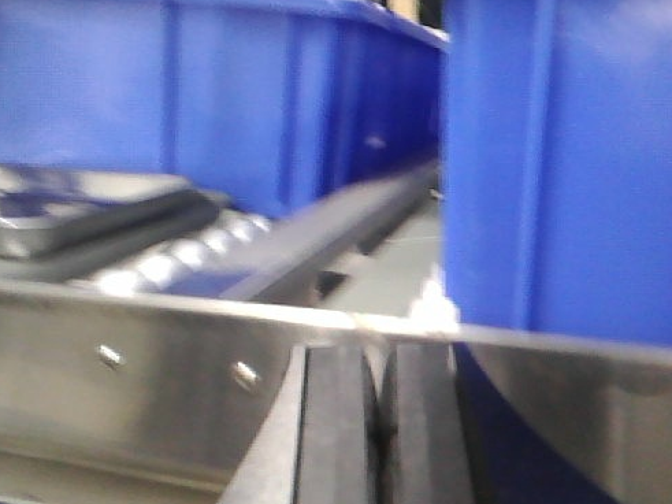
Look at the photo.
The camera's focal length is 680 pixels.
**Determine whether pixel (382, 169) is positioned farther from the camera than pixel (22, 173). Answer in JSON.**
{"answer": true}

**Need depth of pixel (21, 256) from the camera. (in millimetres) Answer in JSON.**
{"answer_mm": 388}

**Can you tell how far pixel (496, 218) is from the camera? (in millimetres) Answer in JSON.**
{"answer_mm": 258}

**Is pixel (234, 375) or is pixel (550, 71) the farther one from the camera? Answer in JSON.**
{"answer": "pixel (234, 375)"}

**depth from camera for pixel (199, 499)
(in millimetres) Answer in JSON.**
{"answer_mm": 267}

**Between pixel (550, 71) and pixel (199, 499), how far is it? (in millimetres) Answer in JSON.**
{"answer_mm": 205}

